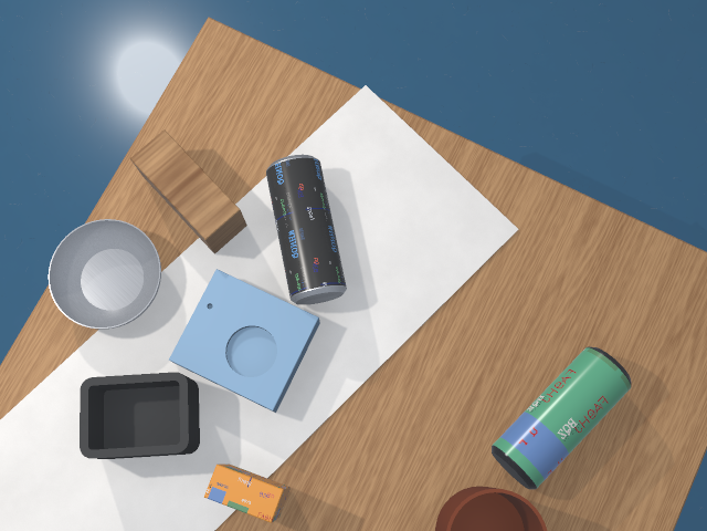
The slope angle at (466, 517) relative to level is 0°.
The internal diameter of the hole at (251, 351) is 1.8 in.
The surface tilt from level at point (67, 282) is 38°.
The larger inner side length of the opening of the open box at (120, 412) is 3.1 in.
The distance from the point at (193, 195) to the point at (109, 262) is 4.5 in.
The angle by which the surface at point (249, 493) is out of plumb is 90°.
